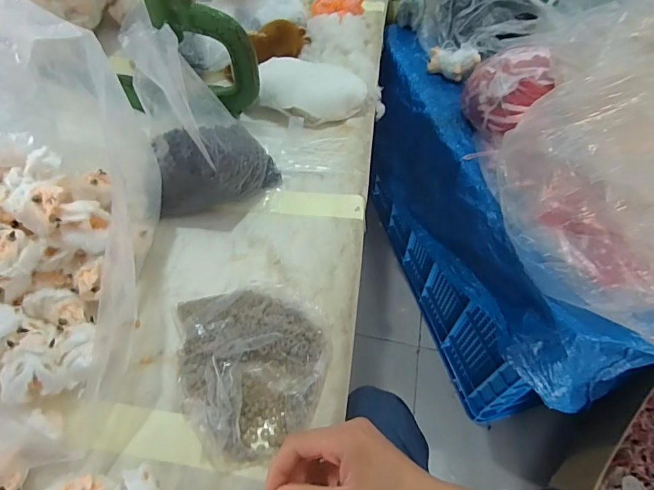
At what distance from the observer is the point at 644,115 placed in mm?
640

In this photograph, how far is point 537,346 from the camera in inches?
28.70

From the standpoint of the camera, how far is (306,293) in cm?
49.5

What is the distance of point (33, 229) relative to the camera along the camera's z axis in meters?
0.444

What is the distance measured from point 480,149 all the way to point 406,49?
1.335ft

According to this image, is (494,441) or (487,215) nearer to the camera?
(487,215)

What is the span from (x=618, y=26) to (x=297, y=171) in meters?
0.594

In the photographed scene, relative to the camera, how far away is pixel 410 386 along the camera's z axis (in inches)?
43.71

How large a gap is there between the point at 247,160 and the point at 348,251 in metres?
0.179

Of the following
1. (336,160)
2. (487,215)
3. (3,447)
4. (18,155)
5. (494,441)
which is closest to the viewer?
(3,447)

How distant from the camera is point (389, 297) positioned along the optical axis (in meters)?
1.254

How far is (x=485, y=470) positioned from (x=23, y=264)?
1.040 m

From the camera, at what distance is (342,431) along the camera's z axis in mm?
320

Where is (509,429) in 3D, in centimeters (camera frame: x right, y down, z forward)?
(46.6, 46.9, 105.8)

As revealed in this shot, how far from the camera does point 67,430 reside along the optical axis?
397 mm

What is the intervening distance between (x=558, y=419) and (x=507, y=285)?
0.477 meters

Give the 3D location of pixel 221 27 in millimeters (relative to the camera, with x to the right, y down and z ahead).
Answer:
(-139, -287, 548)

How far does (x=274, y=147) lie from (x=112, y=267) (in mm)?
305

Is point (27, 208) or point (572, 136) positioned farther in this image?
point (572, 136)

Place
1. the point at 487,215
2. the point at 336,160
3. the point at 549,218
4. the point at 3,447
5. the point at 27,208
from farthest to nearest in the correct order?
1. the point at 487,215
2. the point at 549,218
3. the point at 336,160
4. the point at 27,208
5. the point at 3,447

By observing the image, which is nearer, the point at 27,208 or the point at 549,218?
the point at 27,208

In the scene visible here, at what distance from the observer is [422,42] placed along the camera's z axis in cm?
112.9

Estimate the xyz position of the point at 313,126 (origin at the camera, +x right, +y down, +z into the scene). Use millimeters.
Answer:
(-21, -192, 670)
